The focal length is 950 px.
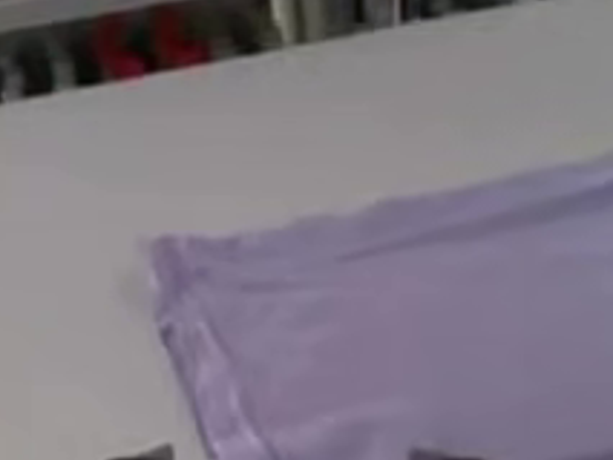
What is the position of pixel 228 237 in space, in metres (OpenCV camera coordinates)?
(-0.041, 0.004, 0.488)

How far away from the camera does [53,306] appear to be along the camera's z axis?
448mm

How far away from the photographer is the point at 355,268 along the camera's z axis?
1.517 ft

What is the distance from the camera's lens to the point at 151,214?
51.8cm

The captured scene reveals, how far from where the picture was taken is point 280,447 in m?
0.358

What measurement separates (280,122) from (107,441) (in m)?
0.288

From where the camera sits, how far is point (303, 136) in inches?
23.08

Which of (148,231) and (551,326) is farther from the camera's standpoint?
(148,231)

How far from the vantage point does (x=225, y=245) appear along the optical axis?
1.572 feet

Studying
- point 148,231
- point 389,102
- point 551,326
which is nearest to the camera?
point 551,326

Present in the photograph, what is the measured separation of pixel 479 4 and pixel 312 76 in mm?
816

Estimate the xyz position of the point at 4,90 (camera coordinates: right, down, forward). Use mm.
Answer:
(-407, -187, 1250)

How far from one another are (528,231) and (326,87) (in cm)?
21.5

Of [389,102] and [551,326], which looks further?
[389,102]

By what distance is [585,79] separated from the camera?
2.090 ft

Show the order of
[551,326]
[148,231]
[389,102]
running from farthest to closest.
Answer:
[389,102]
[148,231]
[551,326]

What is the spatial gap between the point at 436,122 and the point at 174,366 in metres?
0.265

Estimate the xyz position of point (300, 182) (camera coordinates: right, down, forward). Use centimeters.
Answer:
(-0.5, -2.6, 53.8)

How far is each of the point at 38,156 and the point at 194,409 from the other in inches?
10.34

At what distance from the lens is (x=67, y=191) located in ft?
1.787

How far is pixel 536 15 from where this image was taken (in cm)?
73.9

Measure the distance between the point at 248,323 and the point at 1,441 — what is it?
0.119 metres
